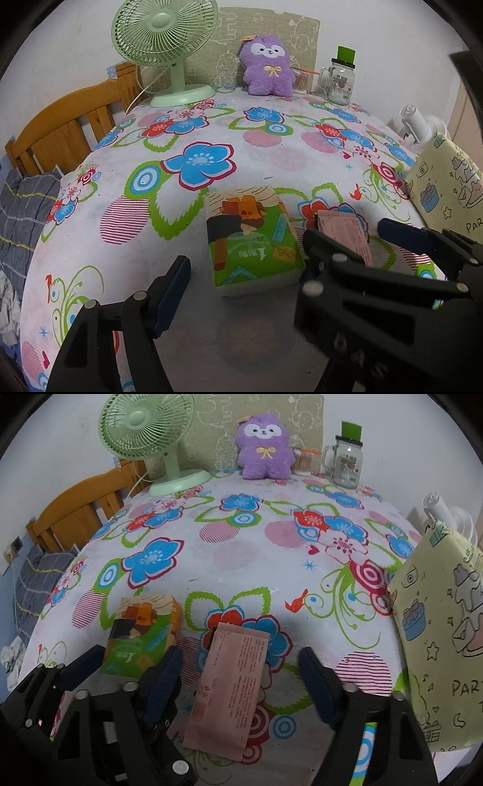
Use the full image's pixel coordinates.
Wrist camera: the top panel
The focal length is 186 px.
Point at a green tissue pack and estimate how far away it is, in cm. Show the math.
Location: (250, 238)
Edge pixels: (208, 248), (294, 230)
Apparent span = sqrt((294 - 208)^2 + (248 - 230)^2) = 88 px
Physical span ≈ 5.6 cm
Distance from the camera = focal length * physical span / apparent span = 186 * 5.6 / 88 = 11.8 cm
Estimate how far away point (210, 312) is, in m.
0.102
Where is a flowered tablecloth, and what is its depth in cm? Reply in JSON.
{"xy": [196, 144], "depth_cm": 22.8}
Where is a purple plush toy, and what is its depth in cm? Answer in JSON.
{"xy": [268, 69], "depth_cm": 36.1}
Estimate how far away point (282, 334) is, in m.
0.093
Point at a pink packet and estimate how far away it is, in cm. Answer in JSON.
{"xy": [344, 232], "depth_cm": 13.0}
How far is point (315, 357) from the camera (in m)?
0.081
